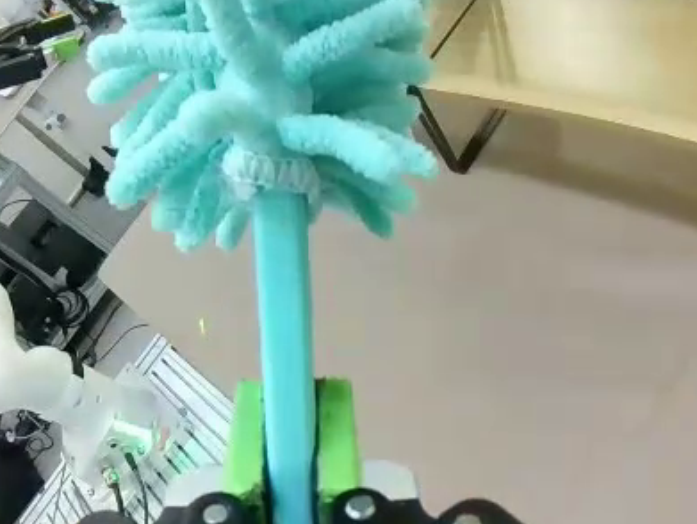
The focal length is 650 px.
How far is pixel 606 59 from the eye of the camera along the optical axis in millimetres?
603

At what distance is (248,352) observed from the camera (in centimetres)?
86.2

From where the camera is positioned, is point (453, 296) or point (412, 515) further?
point (453, 296)

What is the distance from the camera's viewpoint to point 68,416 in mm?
948

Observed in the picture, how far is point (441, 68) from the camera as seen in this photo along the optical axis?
0.722 metres

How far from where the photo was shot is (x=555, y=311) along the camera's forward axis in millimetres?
674

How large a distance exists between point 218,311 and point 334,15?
0.851 metres

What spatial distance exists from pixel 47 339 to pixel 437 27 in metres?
2.161

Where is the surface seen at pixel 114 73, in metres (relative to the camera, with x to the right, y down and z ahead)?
(-0.046, -0.038, 0.119)

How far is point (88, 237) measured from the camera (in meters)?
2.389

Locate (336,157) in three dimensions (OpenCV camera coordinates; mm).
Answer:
(-2, -18, 114)

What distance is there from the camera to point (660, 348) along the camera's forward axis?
1.940 ft

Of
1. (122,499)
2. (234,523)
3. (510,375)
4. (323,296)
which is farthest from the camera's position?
(122,499)

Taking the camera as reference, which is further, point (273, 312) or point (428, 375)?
point (428, 375)

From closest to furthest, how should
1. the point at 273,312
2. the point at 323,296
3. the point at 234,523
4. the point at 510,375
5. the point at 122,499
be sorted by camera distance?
1. the point at 234,523
2. the point at 273,312
3. the point at 510,375
4. the point at 323,296
5. the point at 122,499

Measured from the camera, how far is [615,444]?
56.7cm

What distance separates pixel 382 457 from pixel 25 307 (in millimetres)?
2262

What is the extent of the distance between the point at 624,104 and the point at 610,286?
0.196 metres

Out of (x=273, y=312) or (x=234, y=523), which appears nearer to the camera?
(x=234, y=523)

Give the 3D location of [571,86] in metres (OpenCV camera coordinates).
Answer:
(0.227, -0.174, 0.609)

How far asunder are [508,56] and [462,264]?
0.820ft

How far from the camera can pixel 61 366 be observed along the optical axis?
0.934m

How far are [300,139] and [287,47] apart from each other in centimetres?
1.7
